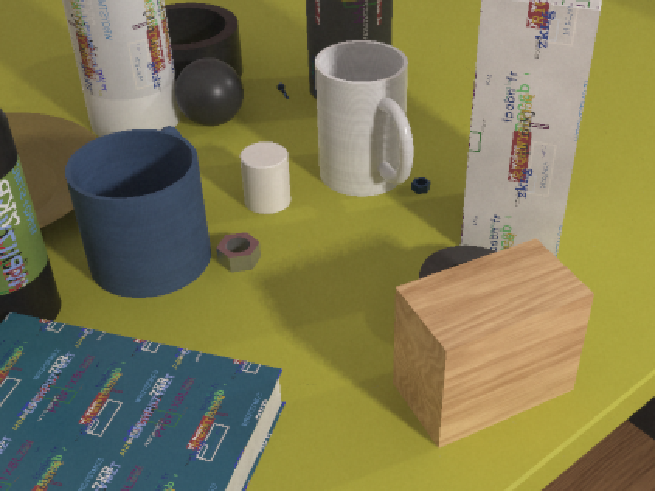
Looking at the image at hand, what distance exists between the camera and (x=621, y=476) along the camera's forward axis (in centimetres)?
149.5

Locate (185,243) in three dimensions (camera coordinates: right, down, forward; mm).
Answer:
(-92, -2, 580)

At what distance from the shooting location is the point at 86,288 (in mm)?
601

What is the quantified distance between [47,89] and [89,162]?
0.253m

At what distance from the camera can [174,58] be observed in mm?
770

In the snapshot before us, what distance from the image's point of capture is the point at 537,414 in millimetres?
503

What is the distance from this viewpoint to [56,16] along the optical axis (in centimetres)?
93.4

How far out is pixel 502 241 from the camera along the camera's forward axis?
60.8 cm

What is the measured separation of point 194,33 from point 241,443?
1.647ft

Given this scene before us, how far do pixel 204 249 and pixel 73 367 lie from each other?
0.132 m

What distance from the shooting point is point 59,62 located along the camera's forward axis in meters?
0.853

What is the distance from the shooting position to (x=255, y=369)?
499mm

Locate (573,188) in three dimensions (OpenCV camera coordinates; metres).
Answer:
(0.193, -0.044, 0.674)

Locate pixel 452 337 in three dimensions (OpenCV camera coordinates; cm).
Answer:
(6.4, 4.7, 44.5)

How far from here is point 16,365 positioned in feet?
1.666

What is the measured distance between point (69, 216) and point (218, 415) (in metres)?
0.257
